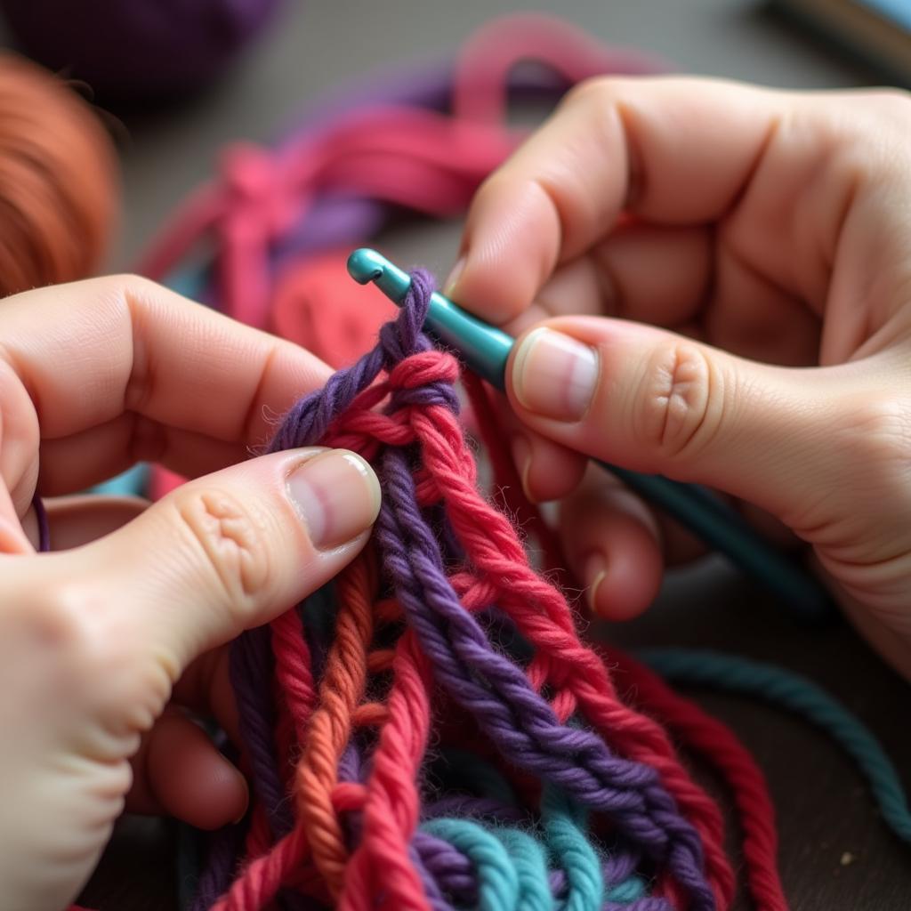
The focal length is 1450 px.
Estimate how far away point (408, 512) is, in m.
0.264
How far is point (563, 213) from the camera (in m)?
0.323
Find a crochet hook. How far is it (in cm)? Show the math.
Pixel: (650, 488)
Edges: (351, 255), (829, 608)
Apparent size = √((829 − 351)² + (608 − 255)²) = 594 px
True size ≈ 13.0 cm
Depth = focal length × true size / apparent size = 1450 × 13.0 / 594 = 31.7 cm
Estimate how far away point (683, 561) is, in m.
0.346
